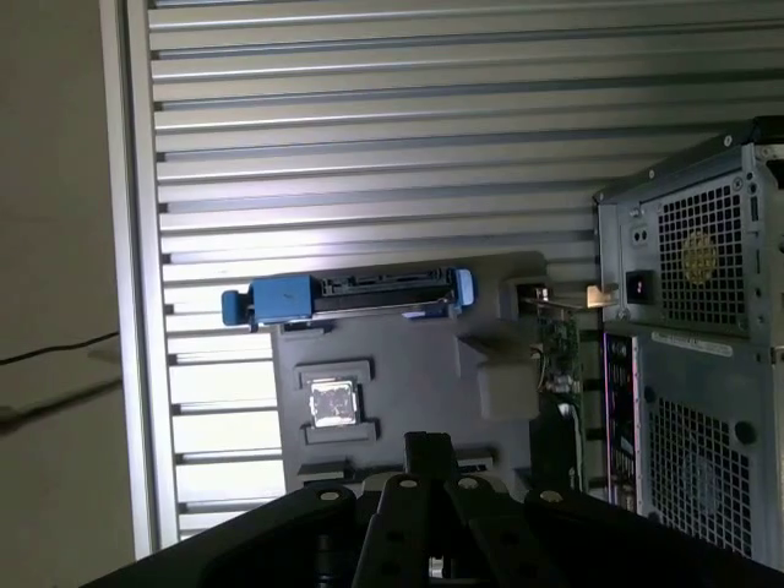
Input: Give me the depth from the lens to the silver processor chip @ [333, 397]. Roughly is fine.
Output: I'd estimate 36 centimeters.
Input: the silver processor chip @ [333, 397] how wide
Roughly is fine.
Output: About 3 centimeters across.
